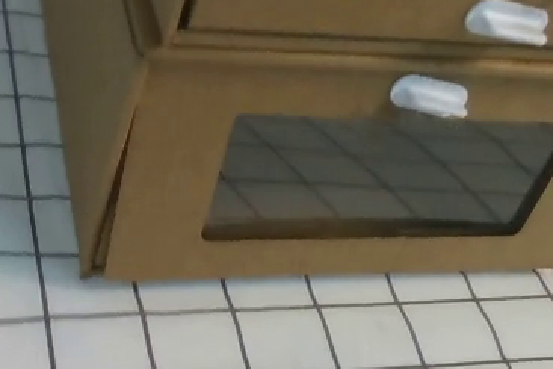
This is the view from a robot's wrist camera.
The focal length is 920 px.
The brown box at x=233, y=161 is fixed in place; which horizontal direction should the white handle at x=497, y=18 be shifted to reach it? Left
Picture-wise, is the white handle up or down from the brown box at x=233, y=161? Up
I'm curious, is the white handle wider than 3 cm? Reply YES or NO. NO
